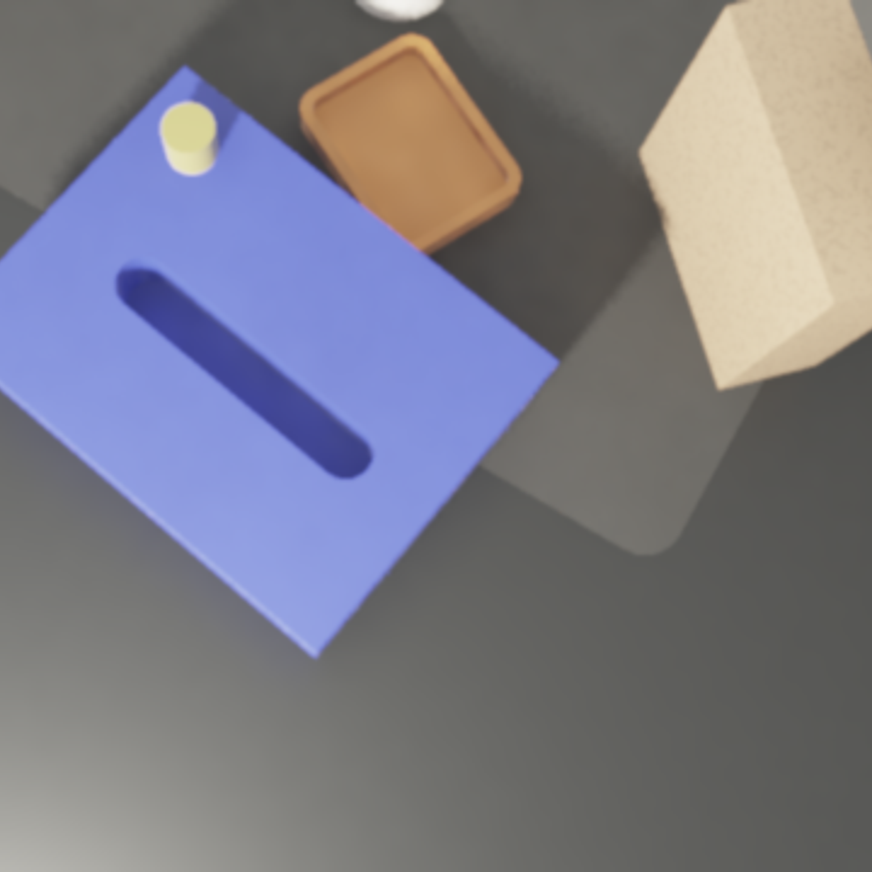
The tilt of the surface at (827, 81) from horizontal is 0°.
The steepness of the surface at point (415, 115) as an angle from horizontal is 0°.
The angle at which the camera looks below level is 77°.
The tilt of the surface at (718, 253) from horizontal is 90°.
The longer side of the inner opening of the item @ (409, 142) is 3 in.
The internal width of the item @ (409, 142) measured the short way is 2 in.
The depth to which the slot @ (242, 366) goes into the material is 1 in.
